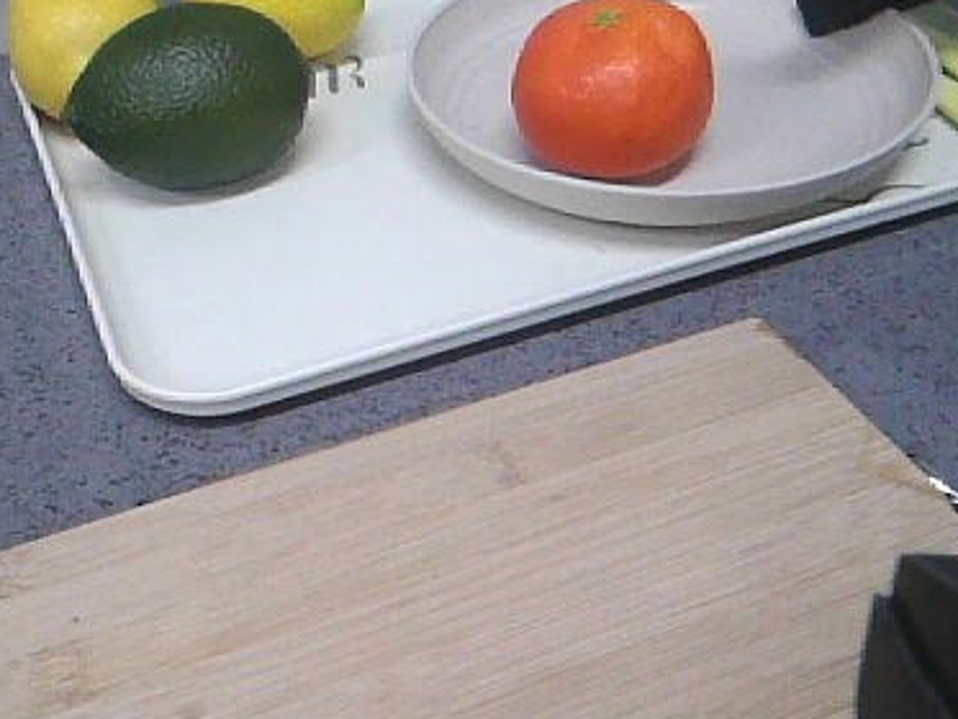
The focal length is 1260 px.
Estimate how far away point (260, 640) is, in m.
0.30
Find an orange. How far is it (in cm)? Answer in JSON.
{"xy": [615, 70], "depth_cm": 43.3}
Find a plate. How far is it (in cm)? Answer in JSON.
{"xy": [815, 116], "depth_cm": 49.3}
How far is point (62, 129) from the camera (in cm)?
50.3
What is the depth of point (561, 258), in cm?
42.9
